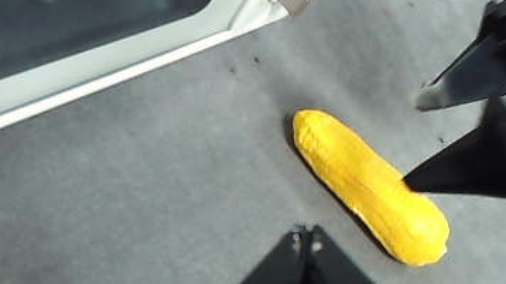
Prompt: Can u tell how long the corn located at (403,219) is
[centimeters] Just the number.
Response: 13.5

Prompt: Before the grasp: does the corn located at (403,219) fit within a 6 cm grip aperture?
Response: Yes

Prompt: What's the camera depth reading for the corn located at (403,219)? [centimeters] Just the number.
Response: 41.5

